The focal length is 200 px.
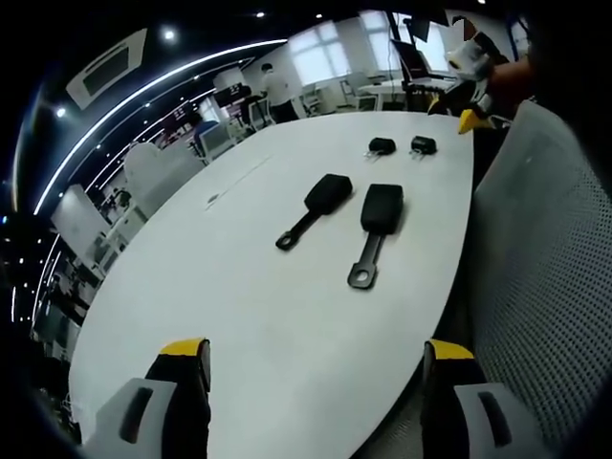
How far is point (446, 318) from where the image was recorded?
0.545ft

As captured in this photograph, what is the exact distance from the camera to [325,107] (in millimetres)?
3588

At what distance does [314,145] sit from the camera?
52.8 cm

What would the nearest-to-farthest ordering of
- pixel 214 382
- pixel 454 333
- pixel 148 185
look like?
pixel 454 333 < pixel 214 382 < pixel 148 185

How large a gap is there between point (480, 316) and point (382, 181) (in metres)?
0.26

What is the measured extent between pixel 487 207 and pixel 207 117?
183.44 inches

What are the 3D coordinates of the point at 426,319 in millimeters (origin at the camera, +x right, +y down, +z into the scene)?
(106, 72, 162)

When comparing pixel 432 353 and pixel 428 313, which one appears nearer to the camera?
pixel 432 353

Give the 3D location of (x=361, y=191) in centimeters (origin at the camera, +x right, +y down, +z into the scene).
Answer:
(7.7, -8.5, 31.8)

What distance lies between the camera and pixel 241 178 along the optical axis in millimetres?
532

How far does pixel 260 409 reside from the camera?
0.15 meters

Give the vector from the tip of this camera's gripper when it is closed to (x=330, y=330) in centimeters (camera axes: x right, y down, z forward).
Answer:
(1.2, 2.8, 7.3)

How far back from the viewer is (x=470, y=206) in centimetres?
24.1

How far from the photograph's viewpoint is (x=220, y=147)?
216.1 cm

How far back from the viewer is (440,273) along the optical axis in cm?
18.7

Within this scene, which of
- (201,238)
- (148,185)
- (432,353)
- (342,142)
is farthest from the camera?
(148,185)

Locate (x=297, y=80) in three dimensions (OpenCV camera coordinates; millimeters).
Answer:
(-289, -2729, 2585)

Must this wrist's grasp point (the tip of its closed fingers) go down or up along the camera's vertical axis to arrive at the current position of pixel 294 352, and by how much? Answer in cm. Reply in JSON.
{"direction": "down", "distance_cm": 5.1}

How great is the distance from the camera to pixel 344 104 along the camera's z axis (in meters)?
3.44

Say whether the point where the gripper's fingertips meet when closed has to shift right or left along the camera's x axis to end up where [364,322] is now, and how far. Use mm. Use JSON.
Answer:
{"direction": "right", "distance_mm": 45}

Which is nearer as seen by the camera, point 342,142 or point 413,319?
point 413,319

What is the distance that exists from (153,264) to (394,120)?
819mm

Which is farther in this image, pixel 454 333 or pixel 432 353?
pixel 454 333

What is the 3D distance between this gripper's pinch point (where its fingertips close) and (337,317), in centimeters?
8.4

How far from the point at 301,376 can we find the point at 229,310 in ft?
0.43

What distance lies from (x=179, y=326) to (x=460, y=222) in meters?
0.43

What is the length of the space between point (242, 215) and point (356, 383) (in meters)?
0.35
